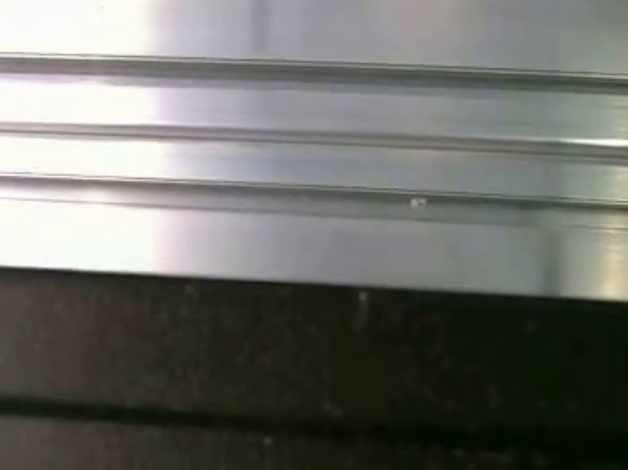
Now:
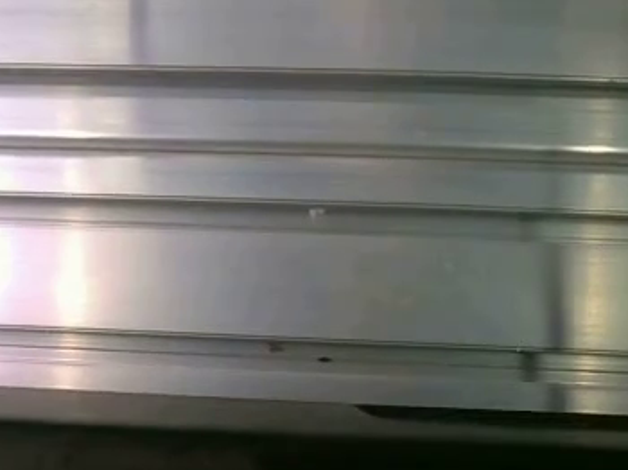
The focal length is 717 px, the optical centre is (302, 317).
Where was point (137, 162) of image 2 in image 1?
[247, 151]
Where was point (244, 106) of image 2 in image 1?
[351, 100]
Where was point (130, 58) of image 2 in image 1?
[242, 52]
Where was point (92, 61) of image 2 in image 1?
[206, 55]
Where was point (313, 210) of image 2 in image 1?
[414, 201]
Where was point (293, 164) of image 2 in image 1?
[396, 156]
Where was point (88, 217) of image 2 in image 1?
[199, 204]
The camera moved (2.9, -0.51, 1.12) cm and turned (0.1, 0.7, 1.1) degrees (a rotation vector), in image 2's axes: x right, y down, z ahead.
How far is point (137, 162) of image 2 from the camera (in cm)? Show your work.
In image 1: (247, 151)
Lens distortion: small
Without the rotation = (247, 151) rotated by (-0.1, -0.7, -1.1) degrees = (235, 153)
Parallax in x = 235 - 137 = 98 px
Pixels from centre = 235 - 302 = -67 px
Depth = (focal length * move right - pixels from centre * move ahead) / parallax = (717 * 2.9 - (-67) * 1.12) / 98 = (2079.3 - (-75.04)) / 98 = 2154.34 / 98 = 22.0 cm
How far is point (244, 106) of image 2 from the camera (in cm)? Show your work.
In image 1: (351, 100)
Lens distortion: small
Without the rotation = (351, 100) rotated by (-0.1, -0.7, -1.1) degrees = (338, 101)
Parallax in x = 338 - 244 = 94 px
Pixels from centre = 338 - 302 = 36 px
Depth = (focal length * move right - pixels from centre * move ahead) / parallax = (717 * 2.9 - 36 * 1.12) / 94 = (2079.3 - 40.32) / 94 = 2038.98 / 94 = 21.7 cm
